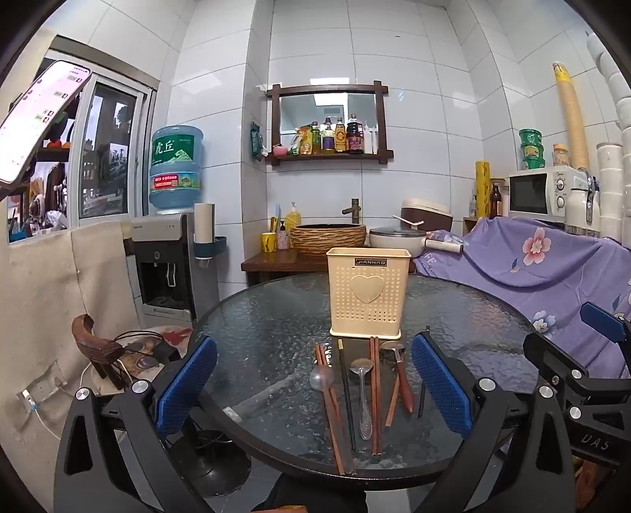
the upright cream holder at column 369, row 294 depth estimate (inches): 16
estimated depth of point column 439, row 370 (inches): 3
the black chopstick at column 346, row 394 z-depth (inches): 11
point column 451, row 137 → the black chopstick at column 346, row 394 length (inches): 65
less depth (point column 308, row 232 vs point column 325, row 411): point column 325, row 411
point column 192, row 289 depth (inches): 37
true distance the upright cream holder at column 369, row 294 to point column 192, row 289 (inches): 33
point column 227, row 313 distance from lens (inches): 22
